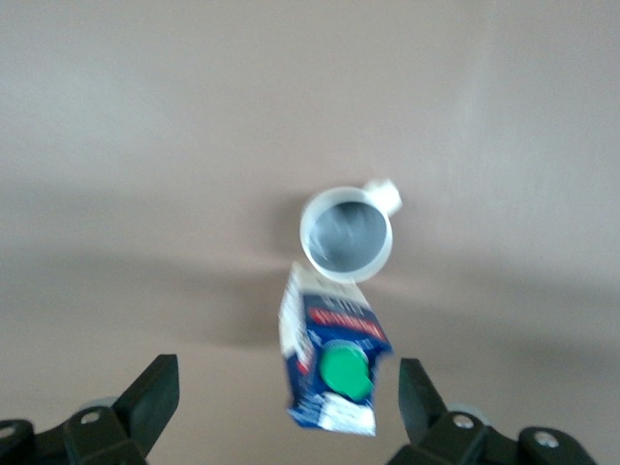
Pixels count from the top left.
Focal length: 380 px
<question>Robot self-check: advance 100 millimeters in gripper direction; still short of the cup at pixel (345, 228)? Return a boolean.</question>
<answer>True</answer>
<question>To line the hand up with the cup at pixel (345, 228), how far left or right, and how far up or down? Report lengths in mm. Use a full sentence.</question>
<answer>Relative to where the gripper currently aims, the cup at pixel (345, 228) lies 47 millimeters right and 48 millimeters up.</answer>
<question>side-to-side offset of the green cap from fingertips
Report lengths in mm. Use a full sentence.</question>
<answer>Taken left-right from the claw, the green cap is located 30 millimeters right.</answer>
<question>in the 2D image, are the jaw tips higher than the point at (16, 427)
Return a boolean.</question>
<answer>True.</answer>
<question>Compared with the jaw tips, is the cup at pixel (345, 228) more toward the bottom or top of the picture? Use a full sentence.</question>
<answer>The cup at pixel (345, 228) is nearer the top of the picture than the jaw tips.</answer>
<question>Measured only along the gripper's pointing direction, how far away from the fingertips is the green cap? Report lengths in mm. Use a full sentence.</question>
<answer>Moving straight along its axis, the tool tip reaches the level of the green cap after 82 millimeters.</answer>
